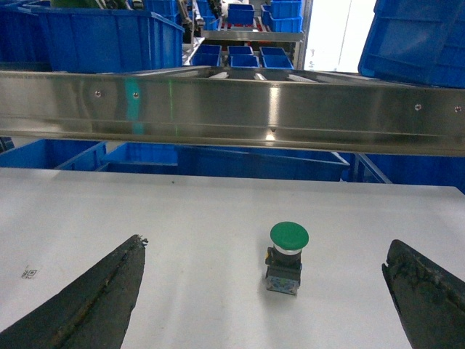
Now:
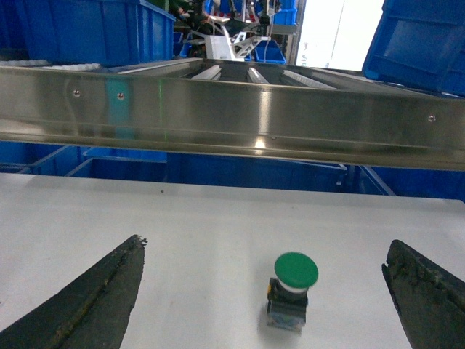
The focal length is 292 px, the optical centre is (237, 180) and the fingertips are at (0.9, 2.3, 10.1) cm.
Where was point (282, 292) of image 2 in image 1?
[277, 256]
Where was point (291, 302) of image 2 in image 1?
[286, 265]
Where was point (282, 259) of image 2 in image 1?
[277, 228]
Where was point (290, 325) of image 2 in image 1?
[287, 288]
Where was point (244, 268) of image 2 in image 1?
[247, 244]
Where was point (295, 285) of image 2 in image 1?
[288, 247]
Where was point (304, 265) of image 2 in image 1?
[296, 231]
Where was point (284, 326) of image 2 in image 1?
[281, 289]
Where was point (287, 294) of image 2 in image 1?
[282, 257]
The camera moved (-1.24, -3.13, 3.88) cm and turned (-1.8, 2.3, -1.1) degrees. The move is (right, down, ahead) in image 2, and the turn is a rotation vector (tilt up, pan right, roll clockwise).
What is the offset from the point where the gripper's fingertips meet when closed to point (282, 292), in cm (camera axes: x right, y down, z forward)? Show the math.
Match in image 1: (277, 256)
Lens distortion: small
With the camera's turn undone = (277, 256) rotated by (1.8, -2.3, 1.1) degrees = (264, 247)
Shift in y = 247 − 292 = -45 px
Pixels from centre = 247 − 180 = 67 px
Depth = (focal length × move down − pixels from centre × move ahead) ÷ shift = (292 × (-3.13) − 67 × 3.88) ÷ (-45) = (-913.96 − 259.96) ÷ (-45) = -1173.92 ÷ (-45) = 26.1 cm
Right of the camera = (x − centre x) × depth ÷ focal length = (282 − 237) × 26.1 ÷ 292 = 4.0 cm
Down from the camera = (y − centre y) × depth ÷ focal length = (292 − 180) × 26.1 ÷ 292 = 10.0 cm
From the fingertips = (right, down, depth) − fingertips = (4.0, 10.0, 26.1) − (0.9, 2.3, 10.1) = (3.1, 7.7, 16.0) cm
Between the fingers? no
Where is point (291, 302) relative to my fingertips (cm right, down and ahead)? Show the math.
Match in image 1: (286, 265)
Lens distortion: small
With the camera's turn undone = (286, 265) rotated by (1.8, -2.3, 1.1) degrees = (272, 255)
Shift in y = 255 − 302 = -47 px
Pixels from centre = 255 − 180 = 75 px
Depth = (focal length × move down − pixels from centre × move ahead) ÷ shift = (292 × (-3.13) − 75 × 3.88) ÷ (-47) = (-913.96 − 291) ÷ (-47) = -1204.96 ÷ (-47) = 25.6 cm
Right of the camera = (x − centre x) × depth ÷ focal length = (291 − 237) × 25.6 ÷ 292 = 4.7 cm
Down from the camera = (y − centre y) × depth ÷ focal length = (302 − 180) × 25.6 ÷ 292 = 10.7 cm
From the fingertips = (right, down, depth) − fingertips = (4.7, 10.7, 25.6) − (0.9, 2.3, 10.1) = (3.8, 8.4, 15.5) cm
Between the fingers? no
